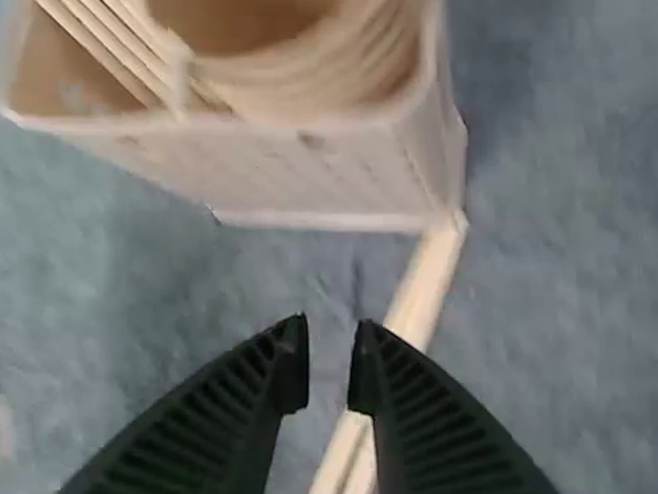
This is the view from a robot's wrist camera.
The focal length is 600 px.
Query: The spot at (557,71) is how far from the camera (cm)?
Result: 32.1 centimeters
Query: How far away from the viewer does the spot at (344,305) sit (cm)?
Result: 33.4 centimeters
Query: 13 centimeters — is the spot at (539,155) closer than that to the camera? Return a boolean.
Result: false
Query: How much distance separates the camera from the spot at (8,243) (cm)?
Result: 40.7 centimeters
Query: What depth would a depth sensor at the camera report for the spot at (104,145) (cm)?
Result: 23.5 centimeters
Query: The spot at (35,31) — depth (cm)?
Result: 21.8 centimeters
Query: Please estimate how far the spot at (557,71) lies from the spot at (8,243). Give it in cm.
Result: 35.6 centimeters
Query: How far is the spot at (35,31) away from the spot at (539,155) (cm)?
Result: 23.8 centimeters
